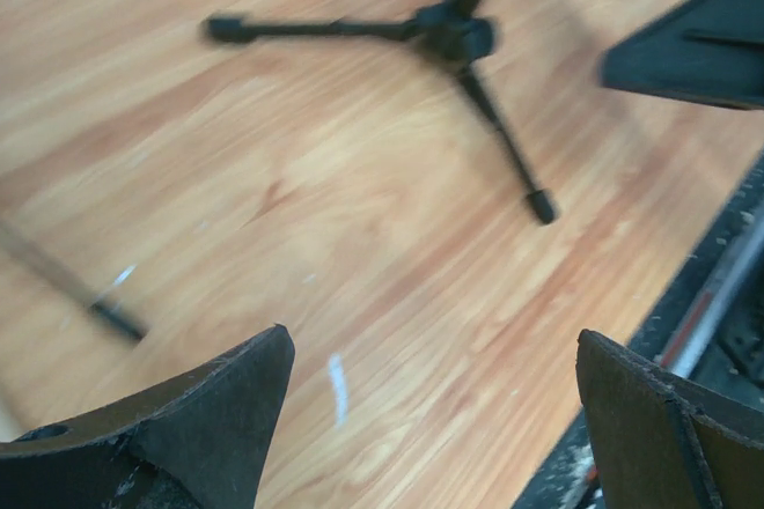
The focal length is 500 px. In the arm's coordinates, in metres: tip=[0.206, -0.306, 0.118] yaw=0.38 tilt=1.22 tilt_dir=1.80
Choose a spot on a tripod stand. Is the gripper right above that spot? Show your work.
Tripod stand: at (453, 35)
Spot straight below the gripper: (345, 377)
Offset right in the image ≈ 0.036 m
Offset up in the image ≈ 0.183 m
Image right, in the arm's axes = (cos(yaw), sin(yaw)) = (cos(0.38), sin(0.38)) = (0.929, 0.371)
Image up, in the arm's axes = (-sin(yaw), cos(yaw)) = (-0.371, 0.929)
Move = offset right * image right + offset up * image up = 0.036 * (0.929, 0.371) + 0.183 * (-0.371, 0.929) = (-0.034, 0.183) m
Goal = tip + move = (0.206, -0.306) + (-0.034, 0.183) = (0.172, -0.123) m
Distance to move = sqrt((-0.034)^2 + 0.183^2) = 0.186 m
Lined up (within 0.02 m)? 0.186 >= 0.02, so no
